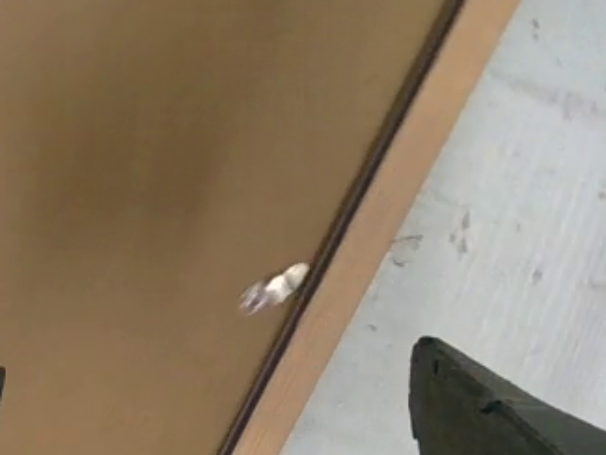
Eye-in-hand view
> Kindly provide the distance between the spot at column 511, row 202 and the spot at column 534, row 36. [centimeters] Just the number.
5.6
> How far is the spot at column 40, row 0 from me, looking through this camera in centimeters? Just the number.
24.1
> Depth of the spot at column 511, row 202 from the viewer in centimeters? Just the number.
28.9
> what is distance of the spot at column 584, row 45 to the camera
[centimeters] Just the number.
28.1
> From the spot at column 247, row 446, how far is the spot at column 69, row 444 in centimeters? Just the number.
6.3
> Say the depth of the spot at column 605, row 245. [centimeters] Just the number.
30.0
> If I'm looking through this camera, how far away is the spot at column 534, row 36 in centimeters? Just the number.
27.7
